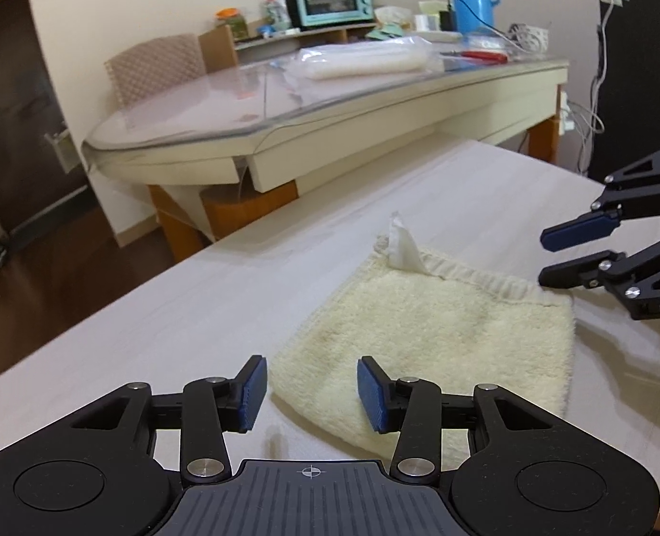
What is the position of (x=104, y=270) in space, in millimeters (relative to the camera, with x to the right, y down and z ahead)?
(-1120, 6, 1534)

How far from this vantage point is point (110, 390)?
8.12 inches

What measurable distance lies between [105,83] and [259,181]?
1522mm

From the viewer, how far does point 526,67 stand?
539 mm

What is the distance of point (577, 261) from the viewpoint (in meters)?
0.18

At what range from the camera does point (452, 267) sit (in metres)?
0.23

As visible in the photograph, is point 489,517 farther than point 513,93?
No

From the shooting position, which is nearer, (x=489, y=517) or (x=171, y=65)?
(x=489, y=517)

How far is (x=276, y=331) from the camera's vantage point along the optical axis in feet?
0.77

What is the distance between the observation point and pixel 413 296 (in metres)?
0.22

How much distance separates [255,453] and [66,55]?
1778mm

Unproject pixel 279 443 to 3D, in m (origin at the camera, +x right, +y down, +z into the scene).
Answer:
(-0.026, 0.091, 0.169)

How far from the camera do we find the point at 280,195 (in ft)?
1.18

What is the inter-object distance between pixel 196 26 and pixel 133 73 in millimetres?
408

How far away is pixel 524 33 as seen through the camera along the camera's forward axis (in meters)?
0.68

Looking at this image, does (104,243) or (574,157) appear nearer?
(574,157)

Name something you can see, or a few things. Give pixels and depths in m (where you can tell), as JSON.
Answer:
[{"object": "glass-topped table", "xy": [309, 105]}, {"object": "white table", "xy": [166, 322], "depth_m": 0.254}, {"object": "cream towel", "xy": [433, 330], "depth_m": 0.192}, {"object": "white label", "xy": [402, 247], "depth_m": 0.234}, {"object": "chair", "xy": [155, 70], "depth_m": 1.258}]

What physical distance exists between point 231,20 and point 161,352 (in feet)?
5.54
